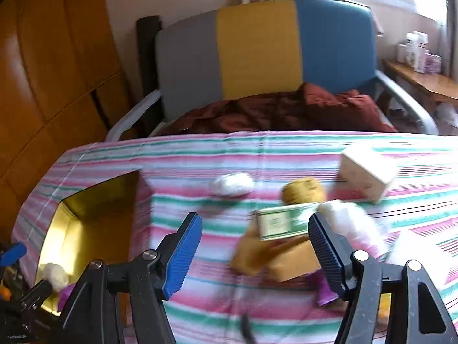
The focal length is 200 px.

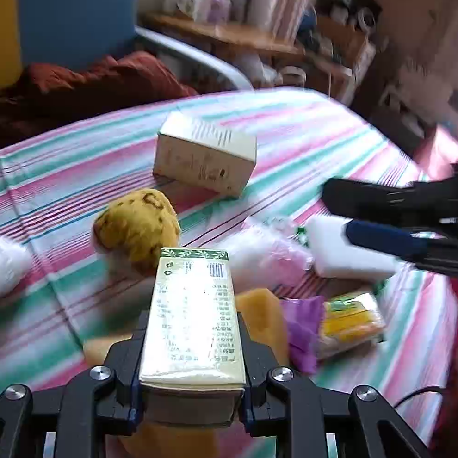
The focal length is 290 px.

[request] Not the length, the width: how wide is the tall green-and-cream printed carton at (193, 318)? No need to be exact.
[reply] 31 millimetres
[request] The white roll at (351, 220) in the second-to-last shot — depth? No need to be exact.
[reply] It's roughly 188 millimetres from the lens.
